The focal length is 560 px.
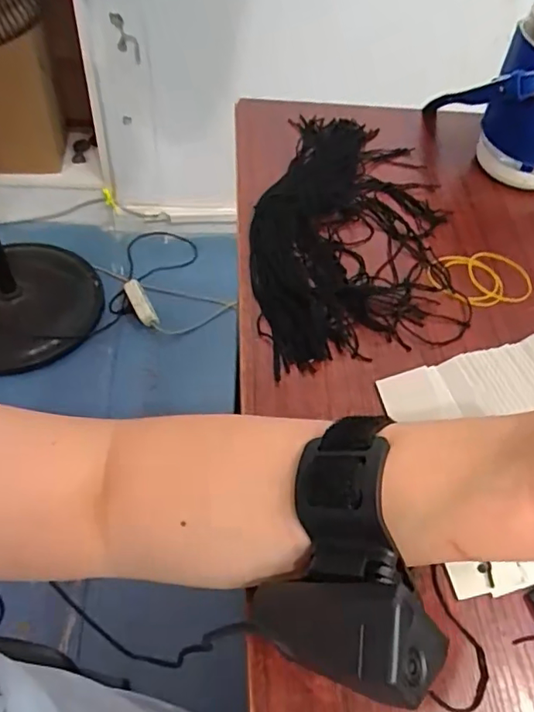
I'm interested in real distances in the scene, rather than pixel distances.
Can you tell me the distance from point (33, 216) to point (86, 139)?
0.249 meters

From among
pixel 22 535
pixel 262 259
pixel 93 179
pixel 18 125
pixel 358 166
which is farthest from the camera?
pixel 93 179

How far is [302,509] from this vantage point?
214 mm

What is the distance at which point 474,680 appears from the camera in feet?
0.801

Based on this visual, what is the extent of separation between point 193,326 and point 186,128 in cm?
42.6

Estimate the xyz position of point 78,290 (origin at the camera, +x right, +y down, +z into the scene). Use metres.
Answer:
(-0.438, -0.152, 1.294)

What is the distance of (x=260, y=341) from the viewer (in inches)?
13.78

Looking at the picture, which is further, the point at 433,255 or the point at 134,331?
the point at 134,331

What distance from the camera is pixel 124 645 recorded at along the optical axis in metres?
0.632

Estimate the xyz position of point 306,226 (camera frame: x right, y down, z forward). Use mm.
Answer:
(29, -93, 400)

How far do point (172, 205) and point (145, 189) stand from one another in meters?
0.074

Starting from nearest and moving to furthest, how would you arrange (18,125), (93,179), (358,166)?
(358,166)
(18,125)
(93,179)

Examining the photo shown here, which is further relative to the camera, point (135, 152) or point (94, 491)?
point (135, 152)

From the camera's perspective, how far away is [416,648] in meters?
0.177

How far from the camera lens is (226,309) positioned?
4.307 feet

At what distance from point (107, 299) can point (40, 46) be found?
536mm

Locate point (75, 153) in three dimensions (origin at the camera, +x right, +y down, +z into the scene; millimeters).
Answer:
(-474, -500, 1376)

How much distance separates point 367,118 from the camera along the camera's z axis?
20.87 inches

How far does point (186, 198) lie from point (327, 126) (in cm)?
93.9

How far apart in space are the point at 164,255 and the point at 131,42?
1.737ft

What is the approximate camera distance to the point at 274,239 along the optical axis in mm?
394

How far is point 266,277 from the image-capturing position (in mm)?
379

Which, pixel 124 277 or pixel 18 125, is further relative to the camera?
pixel 124 277
